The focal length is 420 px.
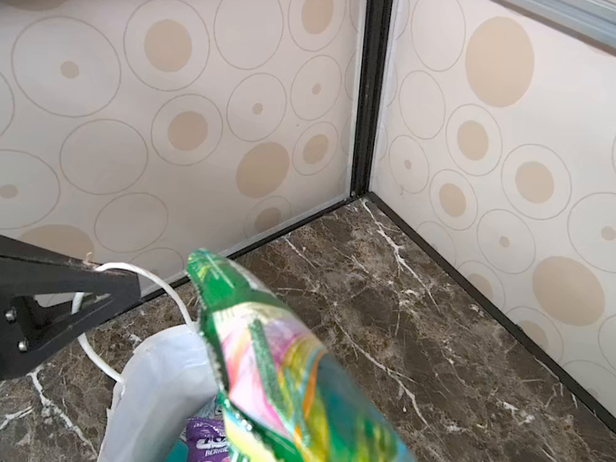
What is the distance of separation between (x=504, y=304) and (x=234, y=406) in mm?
676

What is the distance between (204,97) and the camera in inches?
23.82

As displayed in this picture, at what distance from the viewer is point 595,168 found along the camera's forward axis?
1.563 feet

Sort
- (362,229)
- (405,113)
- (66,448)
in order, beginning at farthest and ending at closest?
(362,229) > (405,113) > (66,448)

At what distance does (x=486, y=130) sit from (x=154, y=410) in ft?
1.755

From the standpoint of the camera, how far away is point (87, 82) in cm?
51.5

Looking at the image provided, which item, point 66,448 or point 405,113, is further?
point 405,113

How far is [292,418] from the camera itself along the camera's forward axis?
0.306 feet

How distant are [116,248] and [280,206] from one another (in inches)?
11.66

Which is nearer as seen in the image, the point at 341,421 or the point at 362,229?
the point at 341,421

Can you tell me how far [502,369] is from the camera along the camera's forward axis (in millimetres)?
588

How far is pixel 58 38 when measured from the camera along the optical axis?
0.476m

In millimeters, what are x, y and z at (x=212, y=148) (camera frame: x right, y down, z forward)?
(-143, -116, 662)

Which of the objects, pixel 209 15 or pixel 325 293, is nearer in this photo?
pixel 209 15

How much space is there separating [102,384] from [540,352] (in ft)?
2.141

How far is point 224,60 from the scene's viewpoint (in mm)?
593

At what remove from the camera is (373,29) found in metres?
0.672

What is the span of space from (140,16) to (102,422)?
0.470 metres

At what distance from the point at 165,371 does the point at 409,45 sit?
1.855 ft

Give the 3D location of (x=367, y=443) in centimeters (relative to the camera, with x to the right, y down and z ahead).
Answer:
(1.3, 4.4, 8.8)

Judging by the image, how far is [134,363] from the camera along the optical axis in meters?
0.324

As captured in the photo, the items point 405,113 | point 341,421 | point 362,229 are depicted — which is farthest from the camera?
point 362,229

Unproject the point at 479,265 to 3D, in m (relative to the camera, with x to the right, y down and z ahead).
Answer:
(0.300, 0.057, 0.695)
